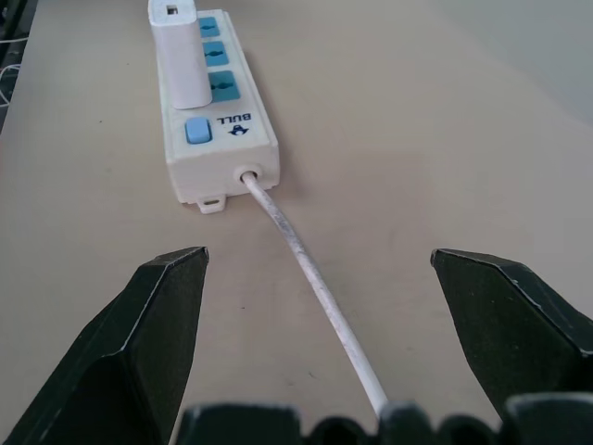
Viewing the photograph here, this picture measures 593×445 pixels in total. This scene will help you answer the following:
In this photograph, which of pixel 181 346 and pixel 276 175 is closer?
pixel 181 346

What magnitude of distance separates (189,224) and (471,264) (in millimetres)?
155

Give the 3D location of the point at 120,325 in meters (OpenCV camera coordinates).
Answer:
(-0.029, 0.018, 0.061)

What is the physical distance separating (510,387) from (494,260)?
2.6cm

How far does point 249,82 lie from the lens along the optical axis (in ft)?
0.731

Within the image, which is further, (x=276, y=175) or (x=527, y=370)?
(x=276, y=175)

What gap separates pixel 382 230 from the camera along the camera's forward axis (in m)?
0.196

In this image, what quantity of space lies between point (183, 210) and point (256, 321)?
8.5 cm

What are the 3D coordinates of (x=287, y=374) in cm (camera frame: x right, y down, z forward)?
(-0.2, 5.9, 14.1)

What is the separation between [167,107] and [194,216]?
0.206ft

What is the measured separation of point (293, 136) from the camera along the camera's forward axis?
0.247 meters

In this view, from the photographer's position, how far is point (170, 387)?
2.82 inches

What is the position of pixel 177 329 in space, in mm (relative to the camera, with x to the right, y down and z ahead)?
(-24, 23, 77)

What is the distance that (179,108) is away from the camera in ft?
0.647

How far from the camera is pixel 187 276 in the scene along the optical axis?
8.6 centimetres

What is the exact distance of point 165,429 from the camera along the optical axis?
67mm

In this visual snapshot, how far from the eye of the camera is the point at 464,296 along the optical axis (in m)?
0.087

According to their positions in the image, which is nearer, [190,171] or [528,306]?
[528,306]

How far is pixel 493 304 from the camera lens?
7.5 centimetres

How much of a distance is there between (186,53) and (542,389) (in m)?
0.184

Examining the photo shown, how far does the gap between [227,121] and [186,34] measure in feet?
0.147
